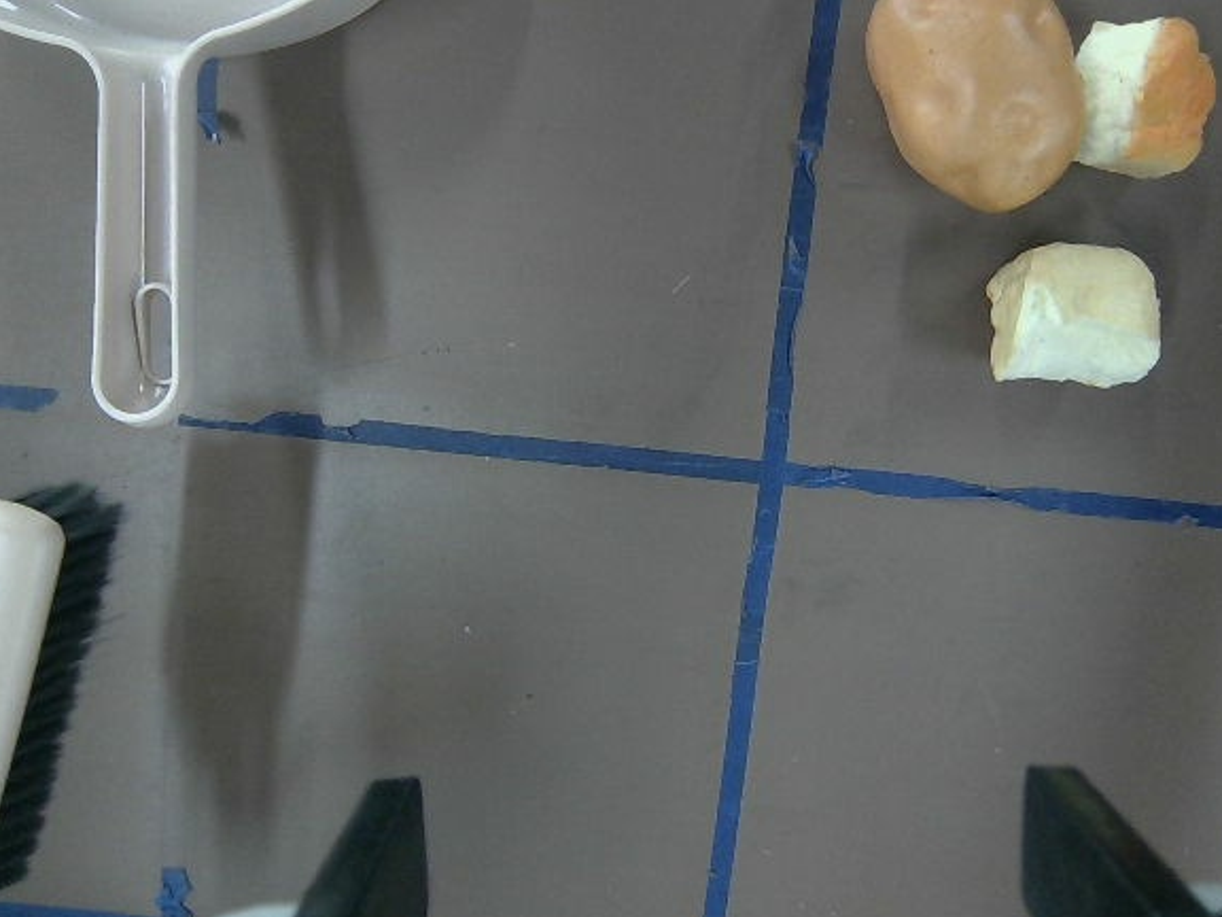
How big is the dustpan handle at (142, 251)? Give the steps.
Actual size ≈ 12.5 cm
Edge pixels: (142, 425), (144, 64)
Size in the image = √((144 - 142)² + (425 - 64)²) = 361 px
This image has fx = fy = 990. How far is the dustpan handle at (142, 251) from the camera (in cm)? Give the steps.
Depth = focal length × actual size / size in the image = 990 × 12.5 / 361 = 34.3 cm
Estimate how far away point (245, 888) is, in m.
0.45
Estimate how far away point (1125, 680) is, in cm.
42.8
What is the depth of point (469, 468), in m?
0.42
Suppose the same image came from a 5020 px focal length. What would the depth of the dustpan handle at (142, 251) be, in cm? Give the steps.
Depth = focal length × actual size / size in the image = 5020 × 12.5 / 361 = 173.8 cm
